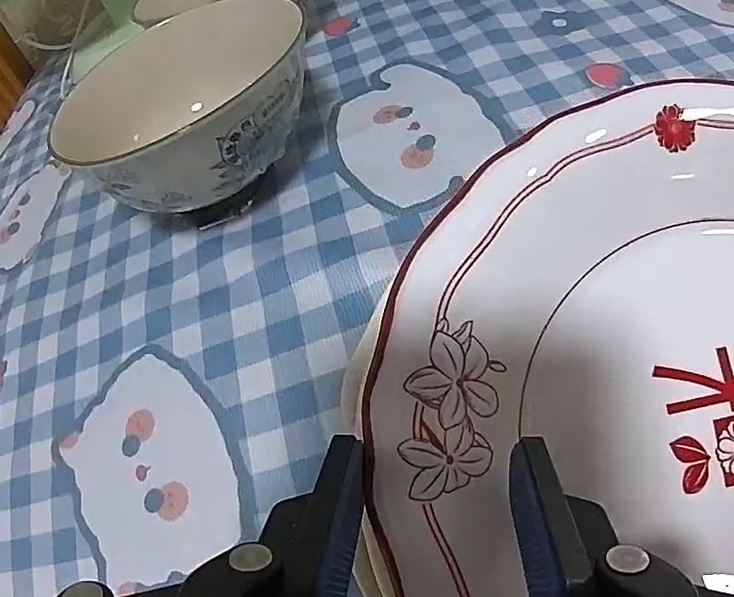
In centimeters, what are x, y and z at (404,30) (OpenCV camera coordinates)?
(2.0, -16.5, 32.3)

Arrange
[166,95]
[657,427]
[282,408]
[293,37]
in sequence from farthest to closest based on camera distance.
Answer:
[166,95]
[293,37]
[282,408]
[657,427]

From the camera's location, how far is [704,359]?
0.13 metres

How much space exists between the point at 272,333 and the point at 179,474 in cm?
6.6

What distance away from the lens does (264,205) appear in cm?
26.4

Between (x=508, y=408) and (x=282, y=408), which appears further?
(x=282, y=408)

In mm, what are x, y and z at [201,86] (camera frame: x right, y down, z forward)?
(-88, -109, 272)

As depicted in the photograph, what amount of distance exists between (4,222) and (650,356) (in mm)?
398

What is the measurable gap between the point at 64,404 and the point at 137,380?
0.05 metres

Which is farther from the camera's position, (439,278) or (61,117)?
(61,117)

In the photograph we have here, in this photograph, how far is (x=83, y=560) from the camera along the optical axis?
18.9cm

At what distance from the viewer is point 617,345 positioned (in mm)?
136

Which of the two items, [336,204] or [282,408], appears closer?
[282,408]

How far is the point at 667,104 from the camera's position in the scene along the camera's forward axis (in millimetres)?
132

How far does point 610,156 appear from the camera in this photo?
138mm

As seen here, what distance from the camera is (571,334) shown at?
139 millimetres

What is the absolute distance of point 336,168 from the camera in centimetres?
26.5

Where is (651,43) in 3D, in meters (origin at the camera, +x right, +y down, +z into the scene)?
(0.152, -0.142, 0.260)

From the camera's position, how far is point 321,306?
0.723ft

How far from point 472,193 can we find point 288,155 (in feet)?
0.54

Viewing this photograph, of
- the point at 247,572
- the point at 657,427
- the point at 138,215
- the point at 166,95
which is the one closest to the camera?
the point at 247,572

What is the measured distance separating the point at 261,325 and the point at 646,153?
0.510 feet

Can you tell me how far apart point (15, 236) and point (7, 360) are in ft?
0.34
